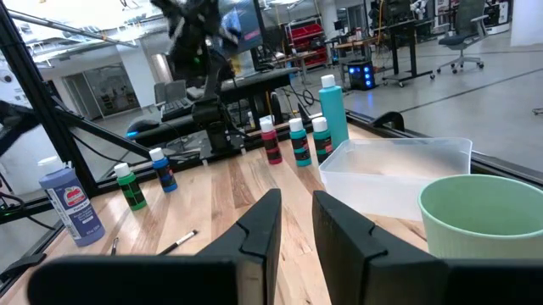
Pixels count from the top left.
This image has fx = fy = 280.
If the gripper moves 0.8 meters straight forward, do its fingertips undershoot the position level with the white cap near (319, 122)? (Y/N) -> N
Would moving right or moving left take the gripper toward the white cap near (319, 122)? -> right
In the picture, do the jaws of the gripper sit to the left or to the right of the tall blue bottle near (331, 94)? -> left
Would a 0.3 meters advance of the gripper push its fingertips past the spot where they're even with the tall blue bottle? (Y/N) -> N
